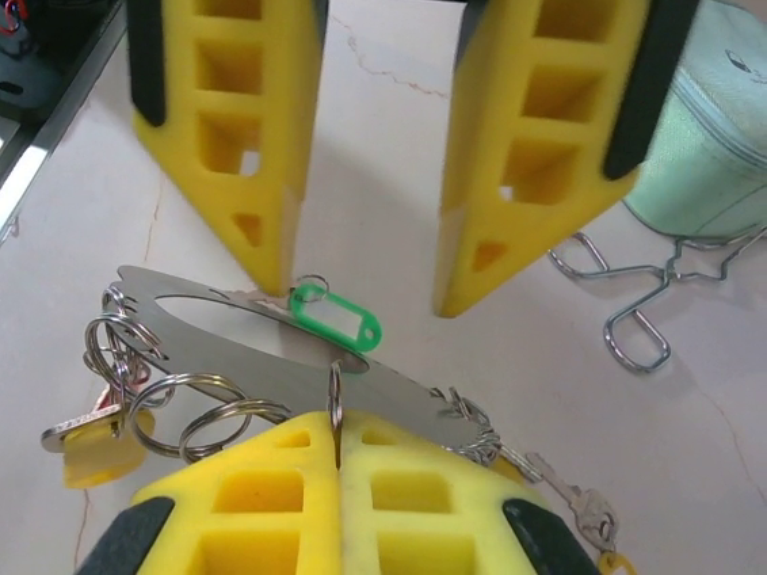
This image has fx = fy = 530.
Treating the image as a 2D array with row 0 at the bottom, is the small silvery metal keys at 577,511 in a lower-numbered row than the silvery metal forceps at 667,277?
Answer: yes
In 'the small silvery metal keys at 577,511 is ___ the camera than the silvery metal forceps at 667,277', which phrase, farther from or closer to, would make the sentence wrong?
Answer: farther from
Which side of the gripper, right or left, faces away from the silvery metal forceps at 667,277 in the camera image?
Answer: left
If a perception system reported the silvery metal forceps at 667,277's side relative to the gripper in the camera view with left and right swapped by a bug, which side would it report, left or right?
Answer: left
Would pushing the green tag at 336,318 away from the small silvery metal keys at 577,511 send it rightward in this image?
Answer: no
